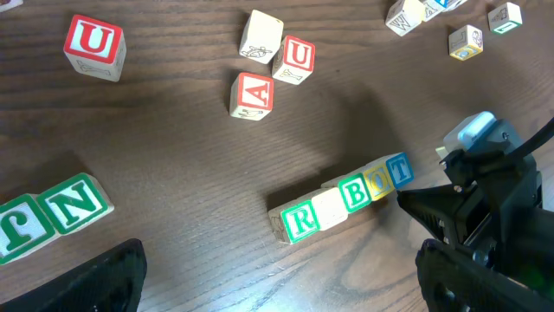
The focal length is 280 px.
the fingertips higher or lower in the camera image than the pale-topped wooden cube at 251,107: lower
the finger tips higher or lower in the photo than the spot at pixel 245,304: higher
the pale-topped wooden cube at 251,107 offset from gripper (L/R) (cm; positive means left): 2.2
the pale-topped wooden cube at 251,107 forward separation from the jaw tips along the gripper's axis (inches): 6.1
